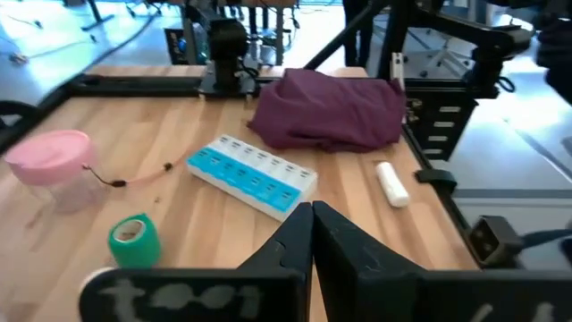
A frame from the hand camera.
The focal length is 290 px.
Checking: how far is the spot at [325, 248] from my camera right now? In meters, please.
0.082 meters
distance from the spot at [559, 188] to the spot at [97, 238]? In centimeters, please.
239.8 centimeters
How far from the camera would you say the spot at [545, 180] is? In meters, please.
1.839 meters
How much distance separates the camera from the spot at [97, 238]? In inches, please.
14.7 inches
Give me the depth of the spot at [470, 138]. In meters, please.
2.189 meters
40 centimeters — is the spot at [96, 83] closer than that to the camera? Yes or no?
no
